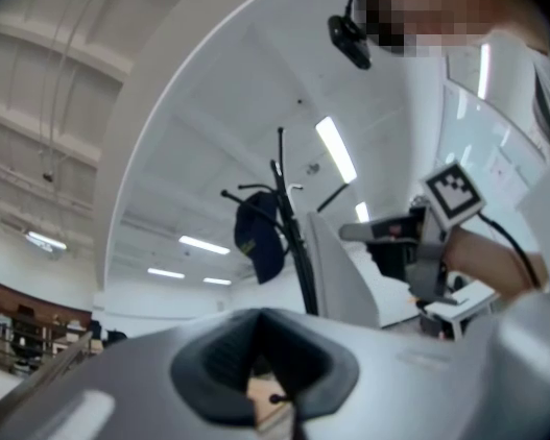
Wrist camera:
(1) For this image, determine the depth of point (299, 187). Answer in metres. Leave out the unit.
Solution: 0.67
(2) Along the viewing direction, how far away is the rack at (292, 246)? Answer in metres. Leave out the unit.
Solution: 0.40
(3) Tell me the distance between the rack at (292, 246) and point (299, 187). Answer in metres. Leave out the unit.
Solution: 0.35
(4) Can you tell how far point (136, 220) is from the camera? Answer in metres. Leave out the unit.
Solution: 2.99
(5) i need the depth for point (238, 128)
Answer in metres. Leave out the unit.
Solution: 2.28
(6) Estimate the true distance between point (121, 226) and point (123, 237). Answer in metres. Leave out the unit.
Solution: 0.50
(7) How far from point (136, 220) is point (229, 225)? Answer in metres. Leave out the unit.
Solution: 2.39
